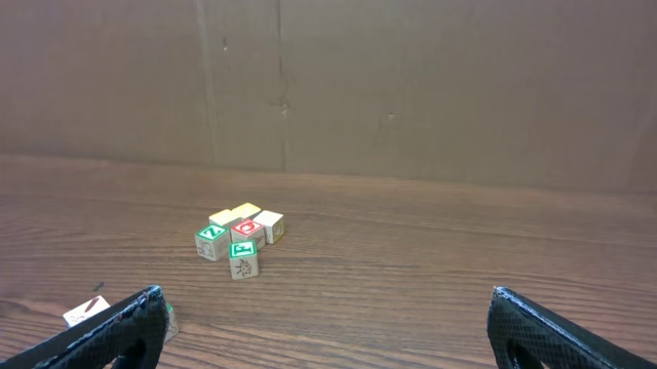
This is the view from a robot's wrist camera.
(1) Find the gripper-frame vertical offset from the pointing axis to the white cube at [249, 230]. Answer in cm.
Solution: 15.3 cm down
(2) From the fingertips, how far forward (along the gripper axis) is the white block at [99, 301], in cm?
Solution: 15.7 cm
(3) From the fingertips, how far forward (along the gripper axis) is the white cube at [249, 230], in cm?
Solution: 27.9 cm
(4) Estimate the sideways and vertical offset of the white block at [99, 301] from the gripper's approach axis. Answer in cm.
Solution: 20.9 cm left, 15.4 cm down
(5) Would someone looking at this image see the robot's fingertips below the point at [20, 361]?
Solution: no
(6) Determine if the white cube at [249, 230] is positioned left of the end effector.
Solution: yes
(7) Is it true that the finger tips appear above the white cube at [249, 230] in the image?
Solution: no
